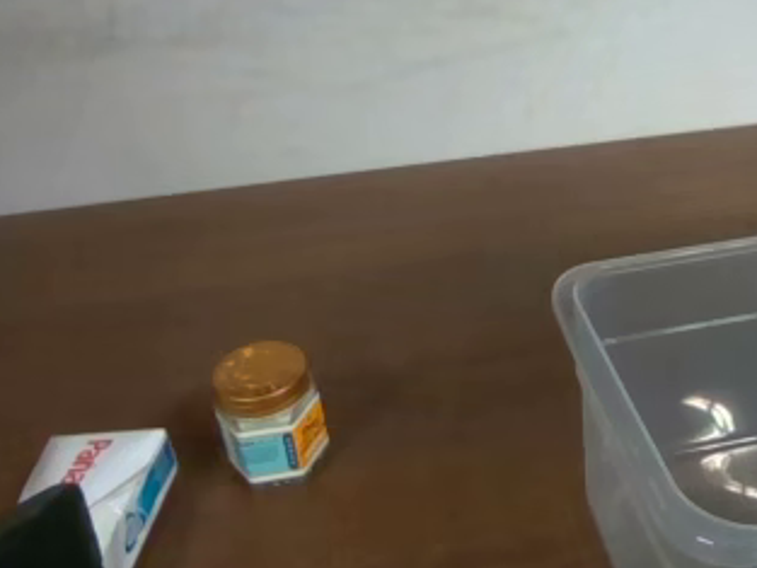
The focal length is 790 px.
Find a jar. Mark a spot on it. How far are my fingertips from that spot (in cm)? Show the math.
Where the fingertips would meet: at (476, 523), depth ≈ 9.5 cm
Jar: at (269, 412), depth ≈ 31.8 cm
Forward = object depth − fingertip depth = 31.8 − 9.5 = 22.3 cm
Right of the fingertips ≈ -8.6 cm
Down from the fingertips ≈ 3.4 cm
Distance = √(forward² + right² + down²) = √(22.3² + (-8.6)² + 3.4²) = 24.1 cm
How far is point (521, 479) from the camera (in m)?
0.330
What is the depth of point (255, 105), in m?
0.589
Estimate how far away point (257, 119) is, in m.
0.595
